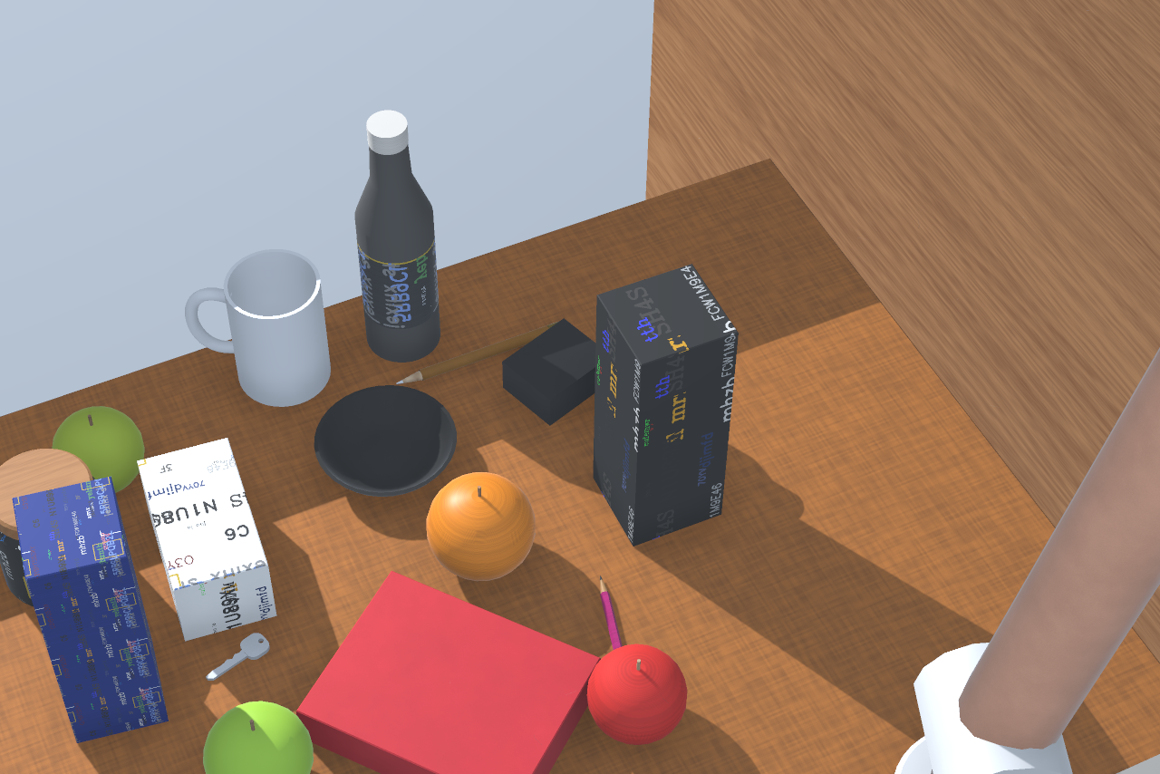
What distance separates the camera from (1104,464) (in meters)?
1.203

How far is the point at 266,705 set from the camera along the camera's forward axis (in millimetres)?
1477

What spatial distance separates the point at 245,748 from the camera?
1451mm

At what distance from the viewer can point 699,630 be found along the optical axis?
5.231 feet

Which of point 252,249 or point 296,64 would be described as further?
point 252,249

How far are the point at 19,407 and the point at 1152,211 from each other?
1748 millimetres

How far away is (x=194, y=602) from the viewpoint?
1.553m

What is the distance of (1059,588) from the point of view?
1.260 m

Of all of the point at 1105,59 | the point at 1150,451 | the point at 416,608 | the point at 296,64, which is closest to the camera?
the point at 1150,451

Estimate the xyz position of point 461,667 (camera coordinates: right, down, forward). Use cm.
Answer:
(-8.3, 19.6, 153.0)

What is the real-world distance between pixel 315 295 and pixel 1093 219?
175.2 centimetres

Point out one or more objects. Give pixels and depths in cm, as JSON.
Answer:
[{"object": "key", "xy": [246, 651], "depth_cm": 157.5}, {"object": "pencil", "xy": [610, 616], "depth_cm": 159.4}]

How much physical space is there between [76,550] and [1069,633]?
619 millimetres

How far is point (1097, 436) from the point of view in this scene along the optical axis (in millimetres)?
2877

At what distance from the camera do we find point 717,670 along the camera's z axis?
1572 mm

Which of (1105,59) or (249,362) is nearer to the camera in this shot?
(249,362)

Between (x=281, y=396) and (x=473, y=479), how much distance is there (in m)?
0.211

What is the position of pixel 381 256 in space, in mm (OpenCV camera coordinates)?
(-151, -99, 1670)
